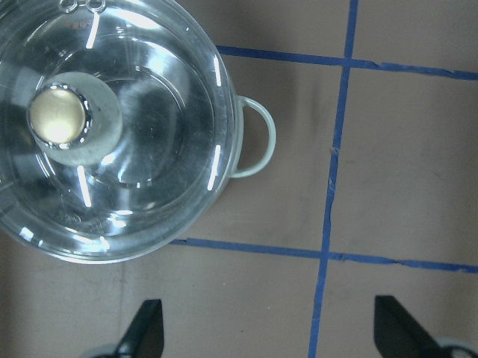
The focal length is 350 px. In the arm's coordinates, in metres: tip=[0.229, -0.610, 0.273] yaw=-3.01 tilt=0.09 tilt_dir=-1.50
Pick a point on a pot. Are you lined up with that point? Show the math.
Pot: at (88, 128)
Spot straight below the gripper: (250, 221)
Offset right in the picture: about -0.112 m
Offset up in the picture: about 0.093 m
Picture right, in the arm's axes = (cos(yaw), sin(yaw)) = (cos(-3.01), sin(-3.01)) = (-0.991, -0.131)
Picture up, in the arm's axes = (-sin(yaw), cos(yaw)) = (0.131, -0.991)
Move = offset right * picture right + offset up * picture up = -0.112 * (-0.991, -0.131) + 0.093 * (0.131, -0.991) = (0.123, -0.077) m
New position = tip + move = (0.229, -0.610) + (0.123, -0.077) = (0.352, -0.687) m
Distance to move = sqrt(0.123^2 + (-0.077)^2) = 0.145 m
Lined up (within 0.02 m)? 0.145 >= 0.02, so no
